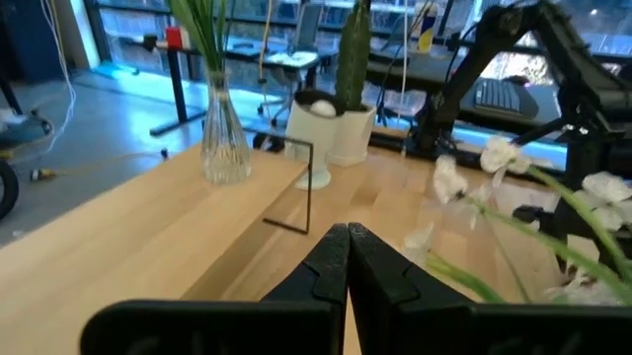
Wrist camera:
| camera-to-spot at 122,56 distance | 459.1 cm |
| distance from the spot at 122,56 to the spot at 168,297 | 543.7 cm |
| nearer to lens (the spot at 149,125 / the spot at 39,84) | The spot at 149,125 |
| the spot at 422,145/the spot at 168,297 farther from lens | The spot at 422,145 |
